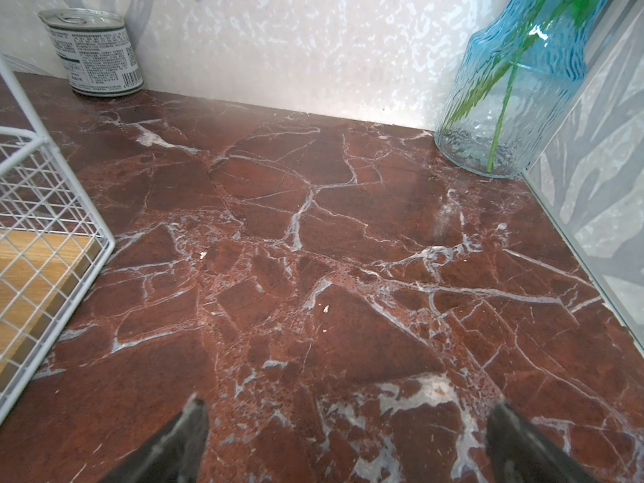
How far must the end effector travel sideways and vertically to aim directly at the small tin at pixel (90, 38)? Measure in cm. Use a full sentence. The end effector points straight at the small tin after shifting 27.0 centimetres left and 14.3 centimetres up.
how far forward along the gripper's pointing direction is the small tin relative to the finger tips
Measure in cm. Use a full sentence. Along the tool axis, the small tin sits beyond the tool tip by 28.9 centimetres.
